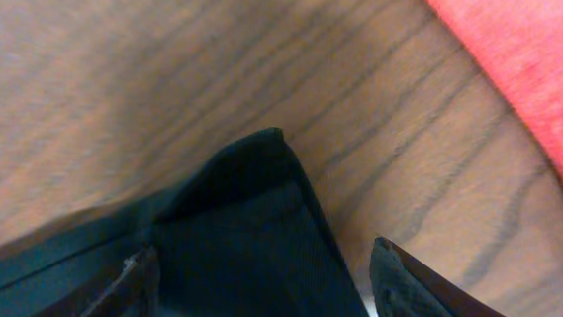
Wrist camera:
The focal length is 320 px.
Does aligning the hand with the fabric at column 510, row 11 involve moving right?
yes
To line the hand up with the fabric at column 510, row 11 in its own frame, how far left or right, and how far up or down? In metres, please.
right 0.07 metres and up 0.07 metres
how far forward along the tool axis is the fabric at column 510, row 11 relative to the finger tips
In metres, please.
0.03 metres
